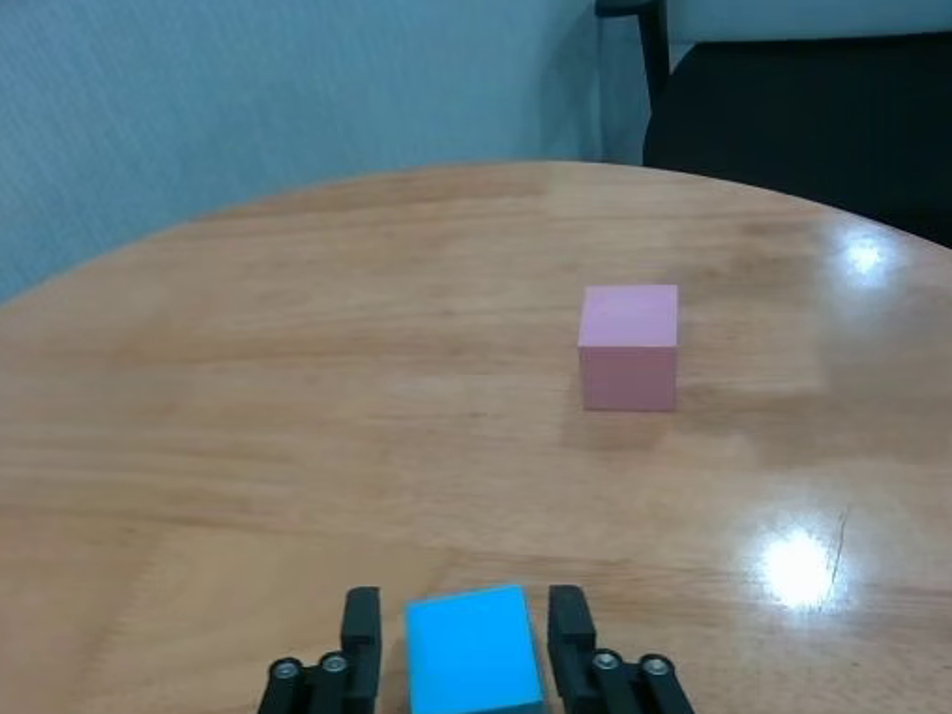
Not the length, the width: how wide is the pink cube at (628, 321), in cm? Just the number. 2.9
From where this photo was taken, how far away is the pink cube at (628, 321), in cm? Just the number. 23.5
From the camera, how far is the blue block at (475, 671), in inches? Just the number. 6.6
